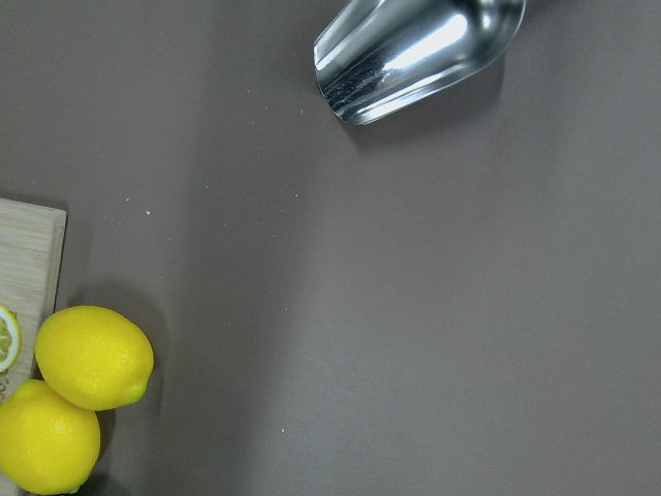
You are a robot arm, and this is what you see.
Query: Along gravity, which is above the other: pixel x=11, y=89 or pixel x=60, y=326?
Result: pixel x=60, y=326
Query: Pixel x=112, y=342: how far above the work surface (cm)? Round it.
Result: 5 cm
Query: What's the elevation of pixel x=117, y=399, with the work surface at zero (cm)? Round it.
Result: 5 cm
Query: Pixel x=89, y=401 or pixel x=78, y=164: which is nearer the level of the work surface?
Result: pixel x=78, y=164
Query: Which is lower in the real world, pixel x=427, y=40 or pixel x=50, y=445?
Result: pixel x=427, y=40
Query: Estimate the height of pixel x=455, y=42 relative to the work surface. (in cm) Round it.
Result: 3 cm
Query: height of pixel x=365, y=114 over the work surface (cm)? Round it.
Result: 3 cm
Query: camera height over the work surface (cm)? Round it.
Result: 36 cm
